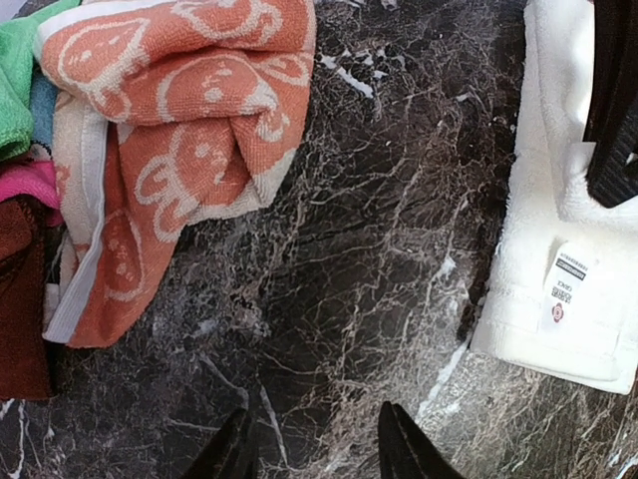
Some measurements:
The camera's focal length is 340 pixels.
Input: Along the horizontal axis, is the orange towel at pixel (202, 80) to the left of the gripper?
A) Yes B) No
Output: A
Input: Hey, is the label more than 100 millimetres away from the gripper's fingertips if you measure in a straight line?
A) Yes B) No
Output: A
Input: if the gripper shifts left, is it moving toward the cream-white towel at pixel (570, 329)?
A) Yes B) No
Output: B
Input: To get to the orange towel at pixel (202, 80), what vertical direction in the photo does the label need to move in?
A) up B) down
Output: A
